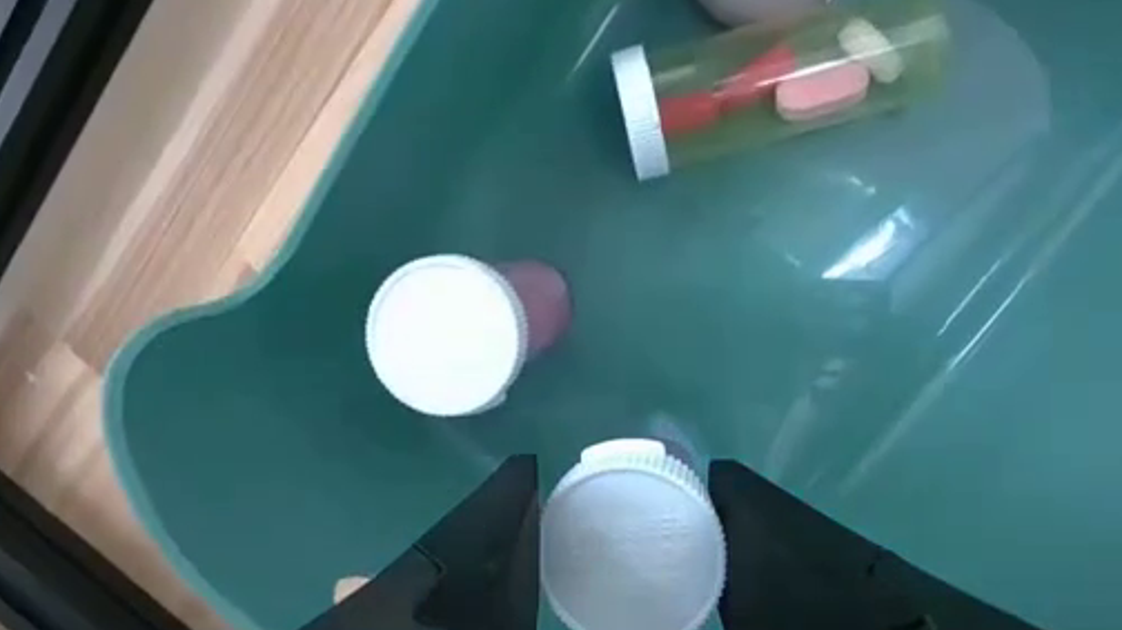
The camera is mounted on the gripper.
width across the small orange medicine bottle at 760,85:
2.3 cm
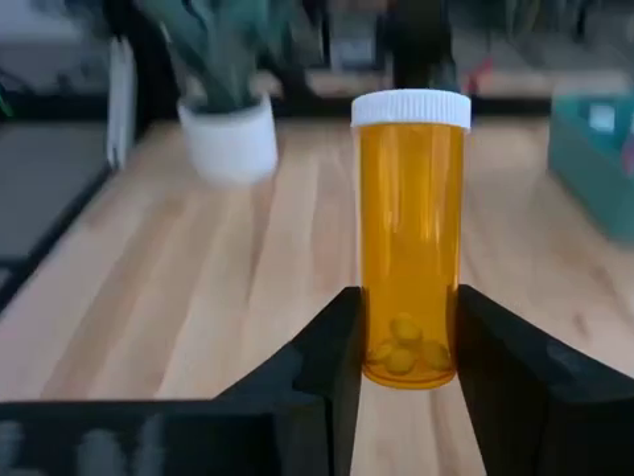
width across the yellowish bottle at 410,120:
2.2 cm
